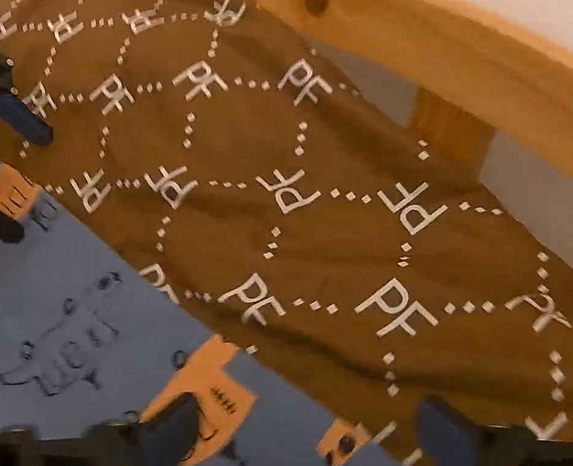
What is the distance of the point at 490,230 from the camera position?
0.23 m

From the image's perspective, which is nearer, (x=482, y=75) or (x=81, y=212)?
(x=482, y=75)

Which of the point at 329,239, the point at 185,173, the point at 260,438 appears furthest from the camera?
the point at 185,173

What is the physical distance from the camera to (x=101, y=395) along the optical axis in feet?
0.65

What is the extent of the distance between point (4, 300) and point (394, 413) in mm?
229

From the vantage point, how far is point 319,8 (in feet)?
0.95

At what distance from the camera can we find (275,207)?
0.890ft

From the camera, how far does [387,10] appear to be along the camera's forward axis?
0.837ft

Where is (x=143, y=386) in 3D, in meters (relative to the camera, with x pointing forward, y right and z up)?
(0.202, -0.070, -0.072)

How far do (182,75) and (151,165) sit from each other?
72 mm

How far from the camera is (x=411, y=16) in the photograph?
0.24 m

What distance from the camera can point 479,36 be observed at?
0.720ft

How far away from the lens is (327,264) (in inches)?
9.68

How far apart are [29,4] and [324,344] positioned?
39.4 centimetres

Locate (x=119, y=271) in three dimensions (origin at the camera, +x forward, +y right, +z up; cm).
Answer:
(25.2, -9.7, -2.1)

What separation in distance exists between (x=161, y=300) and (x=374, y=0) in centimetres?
22.1

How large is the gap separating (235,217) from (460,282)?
5.36 inches

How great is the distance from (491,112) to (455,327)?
0.411 feet

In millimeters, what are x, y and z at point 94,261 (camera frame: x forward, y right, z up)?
(258, -116, -14)

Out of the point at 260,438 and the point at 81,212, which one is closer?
the point at 260,438

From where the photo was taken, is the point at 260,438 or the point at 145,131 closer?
the point at 260,438

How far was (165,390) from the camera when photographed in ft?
0.66

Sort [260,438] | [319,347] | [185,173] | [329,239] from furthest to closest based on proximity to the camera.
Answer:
1. [185,173]
2. [329,239]
3. [319,347]
4. [260,438]
